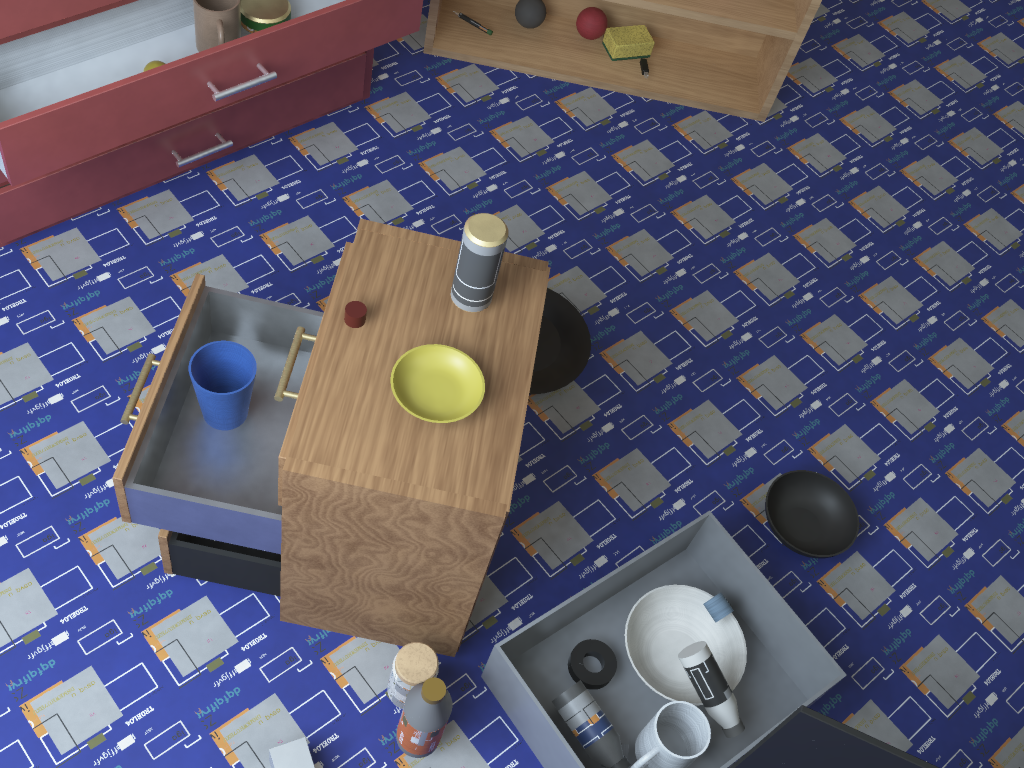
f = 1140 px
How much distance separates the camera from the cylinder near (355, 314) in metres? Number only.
1.38
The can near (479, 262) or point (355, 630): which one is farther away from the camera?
point (355, 630)
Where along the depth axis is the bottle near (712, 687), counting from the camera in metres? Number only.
1.56
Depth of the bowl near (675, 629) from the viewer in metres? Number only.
1.71
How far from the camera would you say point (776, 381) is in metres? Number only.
2.02
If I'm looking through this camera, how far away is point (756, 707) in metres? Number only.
1.67
